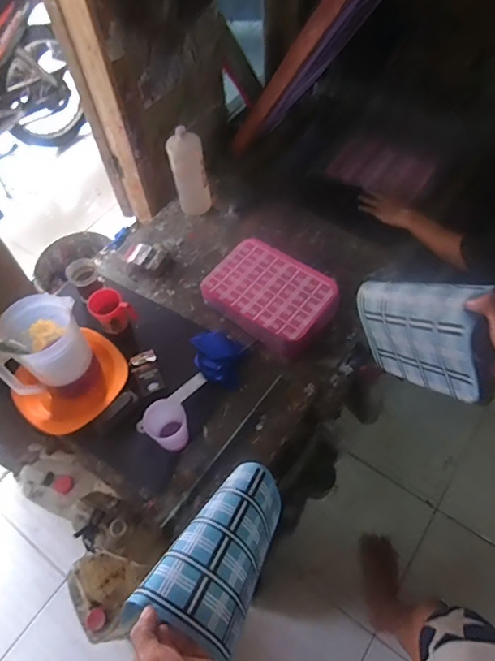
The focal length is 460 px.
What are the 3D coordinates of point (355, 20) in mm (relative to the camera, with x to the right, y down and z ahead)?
(278, -795, 1190)

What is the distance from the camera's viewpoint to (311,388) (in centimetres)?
101.6

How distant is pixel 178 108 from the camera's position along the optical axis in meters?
1.33

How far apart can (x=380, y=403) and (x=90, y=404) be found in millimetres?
1054

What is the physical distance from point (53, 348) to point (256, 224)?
67.5 cm

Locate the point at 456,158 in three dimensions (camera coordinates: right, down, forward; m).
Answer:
(0.807, -0.663, 1.790)

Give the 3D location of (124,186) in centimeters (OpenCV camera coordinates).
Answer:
(-39.2, -45.9, 147.8)

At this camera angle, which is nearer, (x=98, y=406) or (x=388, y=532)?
(x=98, y=406)

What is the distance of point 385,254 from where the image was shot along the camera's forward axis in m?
1.21

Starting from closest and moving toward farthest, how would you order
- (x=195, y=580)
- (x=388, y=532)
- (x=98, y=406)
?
(x=195, y=580)
(x=98, y=406)
(x=388, y=532)

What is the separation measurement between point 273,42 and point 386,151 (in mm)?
788

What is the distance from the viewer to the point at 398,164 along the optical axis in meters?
1.53

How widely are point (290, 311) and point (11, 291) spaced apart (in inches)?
26.09

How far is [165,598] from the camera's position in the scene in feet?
1.54

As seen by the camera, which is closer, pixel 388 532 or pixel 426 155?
pixel 388 532

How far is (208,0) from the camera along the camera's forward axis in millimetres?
1182

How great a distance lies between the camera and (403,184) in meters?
1.51

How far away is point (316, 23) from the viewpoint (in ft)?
3.28

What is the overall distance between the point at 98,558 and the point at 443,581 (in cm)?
104.4

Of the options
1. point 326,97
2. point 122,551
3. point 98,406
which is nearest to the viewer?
point 98,406

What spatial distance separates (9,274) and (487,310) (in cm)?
101.0

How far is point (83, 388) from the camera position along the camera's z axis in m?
1.05

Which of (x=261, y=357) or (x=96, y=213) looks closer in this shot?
(x=261, y=357)
